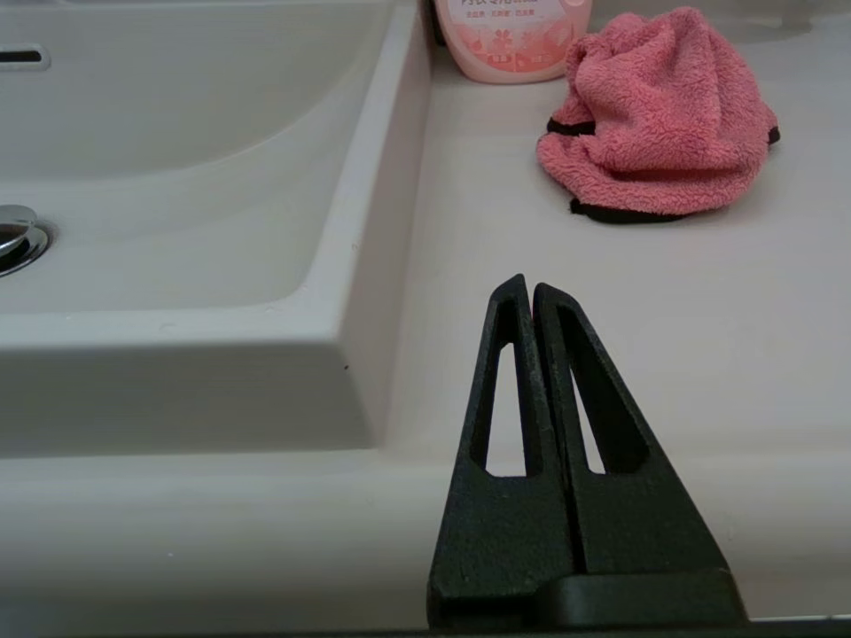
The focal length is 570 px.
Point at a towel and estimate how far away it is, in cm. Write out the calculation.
Position in the image: (660, 125)
Edges: (558, 184), (747, 63)
Size in the image = sqrt((747 - 558)^2 + (184 - 63)^2) = 224 px
Actual size ≈ 12.1 cm
Distance = focal length * actual size / size in the image = 570 * 12.1 / 224 = 30.8 cm
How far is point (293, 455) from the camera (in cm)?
20.7
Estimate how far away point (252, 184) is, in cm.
39.1
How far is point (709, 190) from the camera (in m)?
0.29
